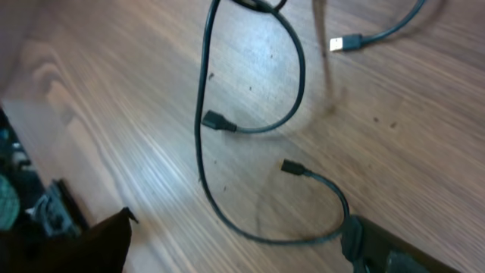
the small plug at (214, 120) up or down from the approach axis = Down.
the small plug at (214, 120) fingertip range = 246 millimeters.
